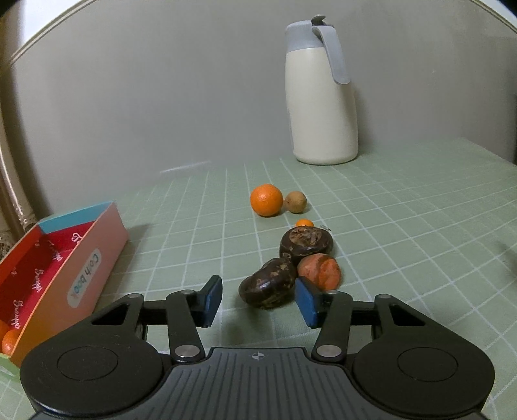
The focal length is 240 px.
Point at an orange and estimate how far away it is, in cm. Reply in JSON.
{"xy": [266, 199], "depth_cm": 27.8}
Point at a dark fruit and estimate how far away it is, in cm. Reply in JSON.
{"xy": [266, 289], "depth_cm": 15.4}
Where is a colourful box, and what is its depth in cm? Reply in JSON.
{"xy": [54, 280], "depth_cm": 14.0}
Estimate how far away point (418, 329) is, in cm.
6.2
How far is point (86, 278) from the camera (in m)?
0.187
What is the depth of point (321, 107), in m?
0.364
